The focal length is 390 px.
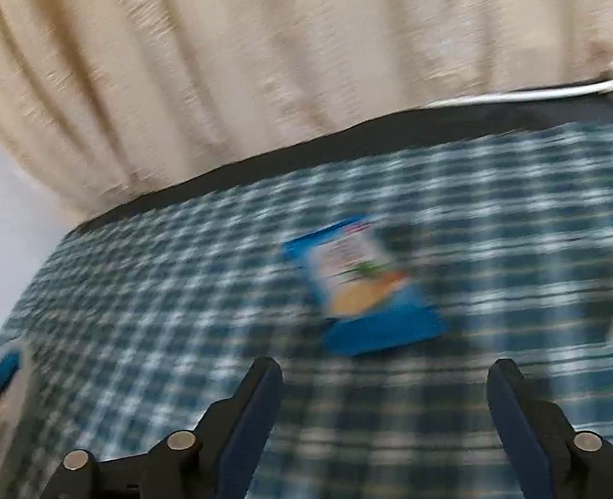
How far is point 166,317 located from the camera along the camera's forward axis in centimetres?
30.1

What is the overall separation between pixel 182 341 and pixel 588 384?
9.96 inches

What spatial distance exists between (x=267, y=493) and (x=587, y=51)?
424mm

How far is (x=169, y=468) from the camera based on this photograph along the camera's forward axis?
0.221ft

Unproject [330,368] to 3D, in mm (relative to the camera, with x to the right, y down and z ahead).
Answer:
(11, 62, 195)

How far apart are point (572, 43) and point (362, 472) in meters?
0.381

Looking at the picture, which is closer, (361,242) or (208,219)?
(361,242)

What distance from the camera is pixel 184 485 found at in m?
0.063

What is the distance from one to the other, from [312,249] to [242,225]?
0.427 ft

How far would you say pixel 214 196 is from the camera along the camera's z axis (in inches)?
17.27

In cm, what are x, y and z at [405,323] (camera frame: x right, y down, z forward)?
(4.6, 3.5, 17.6)

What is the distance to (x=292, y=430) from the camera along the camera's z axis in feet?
0.580

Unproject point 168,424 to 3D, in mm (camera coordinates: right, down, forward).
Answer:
(-91, 106, 215)

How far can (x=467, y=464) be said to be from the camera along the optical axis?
5.00 inches

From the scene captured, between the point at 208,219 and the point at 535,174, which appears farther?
the point at 208,219

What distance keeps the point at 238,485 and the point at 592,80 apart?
416mm

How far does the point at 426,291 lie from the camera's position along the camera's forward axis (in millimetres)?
204

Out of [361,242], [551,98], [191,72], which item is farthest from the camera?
[191,72]

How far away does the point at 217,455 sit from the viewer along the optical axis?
72 mm

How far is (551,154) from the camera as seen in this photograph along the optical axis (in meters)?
0.243

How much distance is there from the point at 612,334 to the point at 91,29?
1.832 ft

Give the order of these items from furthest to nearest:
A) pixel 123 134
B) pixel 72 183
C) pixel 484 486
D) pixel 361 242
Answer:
1. pixel 72 183
2. pixel 123 134
3. pixel 361 242
4. pixel 484 486

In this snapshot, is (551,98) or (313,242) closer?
(313,242)
